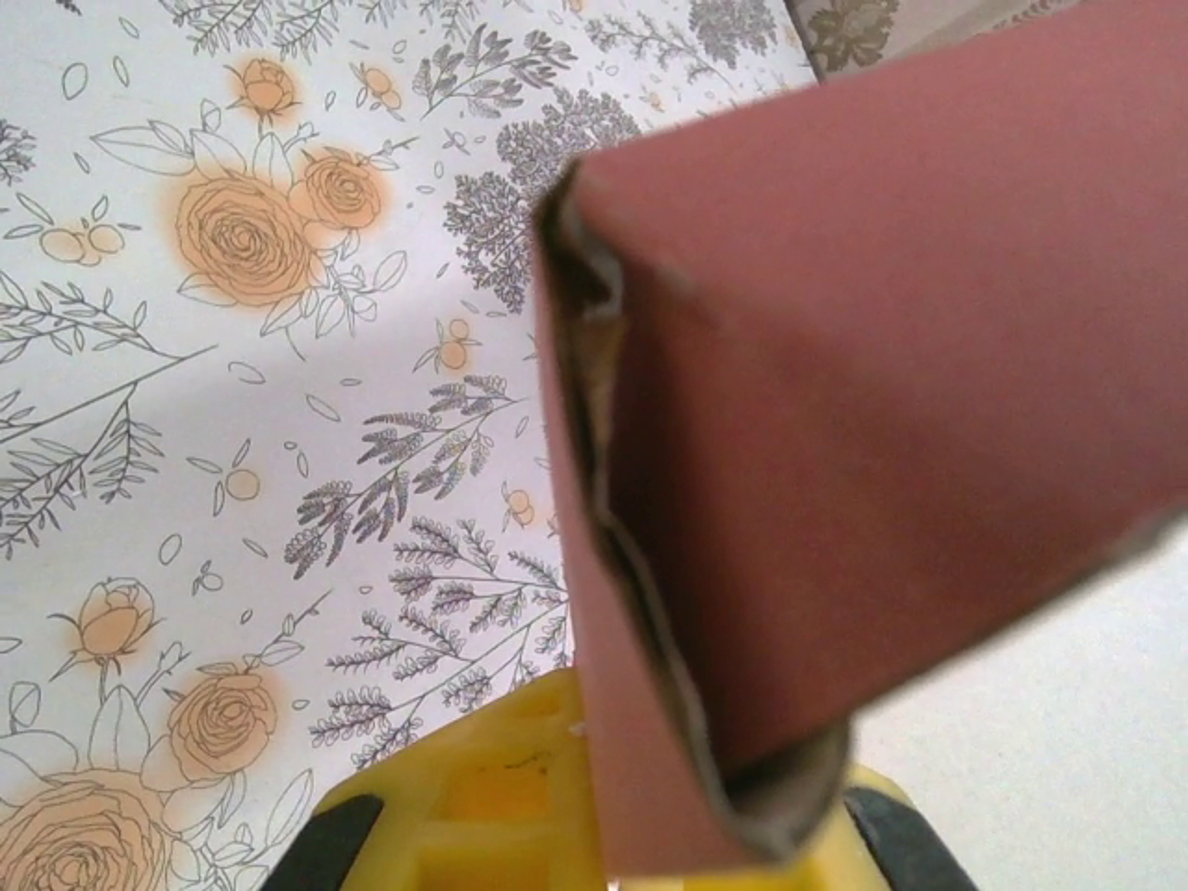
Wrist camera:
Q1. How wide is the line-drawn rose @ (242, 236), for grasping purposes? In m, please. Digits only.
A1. 0.038

